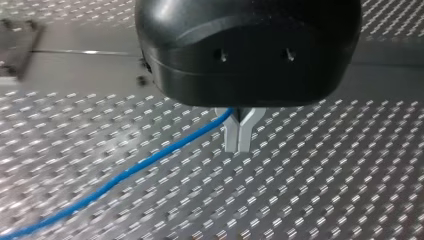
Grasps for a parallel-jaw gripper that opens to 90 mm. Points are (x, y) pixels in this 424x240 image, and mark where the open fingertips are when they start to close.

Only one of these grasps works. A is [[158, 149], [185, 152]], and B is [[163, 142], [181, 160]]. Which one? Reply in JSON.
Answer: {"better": "B", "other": "slips"}

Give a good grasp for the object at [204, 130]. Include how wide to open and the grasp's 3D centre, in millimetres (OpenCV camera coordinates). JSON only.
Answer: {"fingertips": [[152, 146], [169, 168]], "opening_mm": 29, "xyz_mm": [-52, 26, 287]}

